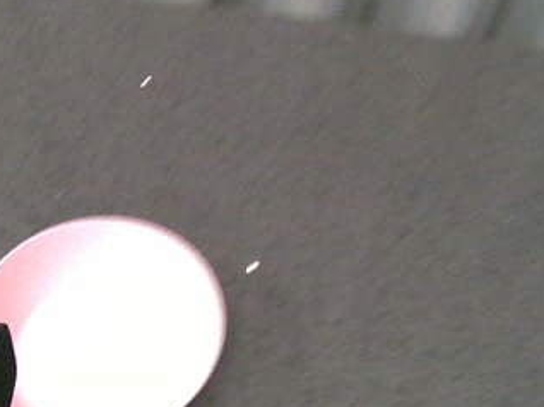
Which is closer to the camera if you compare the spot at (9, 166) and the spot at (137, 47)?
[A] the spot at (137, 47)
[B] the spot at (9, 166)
[B] the spot at (9, 166)

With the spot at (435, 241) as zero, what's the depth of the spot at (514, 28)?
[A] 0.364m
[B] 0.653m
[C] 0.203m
[C] 0.203m

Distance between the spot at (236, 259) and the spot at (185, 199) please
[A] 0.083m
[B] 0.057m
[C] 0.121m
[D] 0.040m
[B] 0.057m

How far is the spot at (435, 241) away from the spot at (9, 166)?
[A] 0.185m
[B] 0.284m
[B] 0.284m

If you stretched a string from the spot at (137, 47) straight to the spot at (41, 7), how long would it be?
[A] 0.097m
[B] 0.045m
[A] 0.097m

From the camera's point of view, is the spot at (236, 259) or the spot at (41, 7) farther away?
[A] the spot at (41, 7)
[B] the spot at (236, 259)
[A] the spot at (41, 7)

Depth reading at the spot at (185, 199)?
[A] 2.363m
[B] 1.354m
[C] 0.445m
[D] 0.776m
[C] 0.445m

